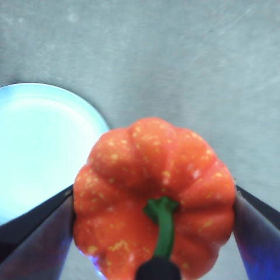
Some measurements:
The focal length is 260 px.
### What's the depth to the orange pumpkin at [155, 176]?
about 10.9 cm

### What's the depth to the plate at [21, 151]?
about 35.7 cm

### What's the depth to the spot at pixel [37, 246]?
about 9.5 cm

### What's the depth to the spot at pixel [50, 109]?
about 37.6 cm

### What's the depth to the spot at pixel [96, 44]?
about 43.0 cm

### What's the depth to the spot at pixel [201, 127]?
about 44.4 cm

